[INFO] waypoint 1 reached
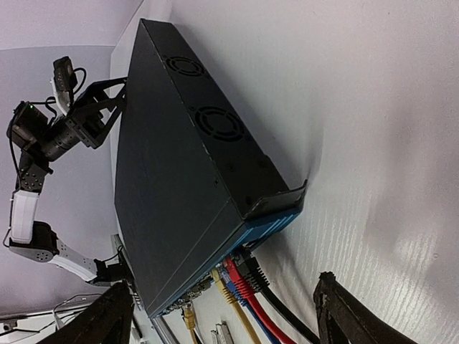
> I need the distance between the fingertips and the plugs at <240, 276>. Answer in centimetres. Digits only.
6.7
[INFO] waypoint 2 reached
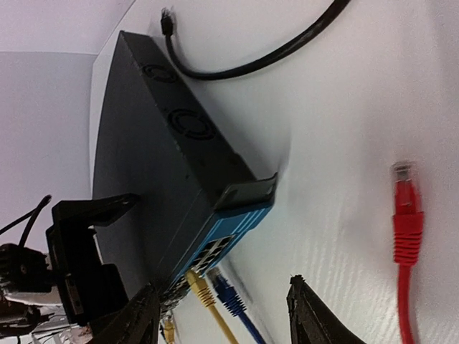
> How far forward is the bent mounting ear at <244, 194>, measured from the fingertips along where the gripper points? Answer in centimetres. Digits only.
5.1
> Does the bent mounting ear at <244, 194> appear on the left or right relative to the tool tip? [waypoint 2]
right
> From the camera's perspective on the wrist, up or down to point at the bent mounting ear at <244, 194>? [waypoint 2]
up
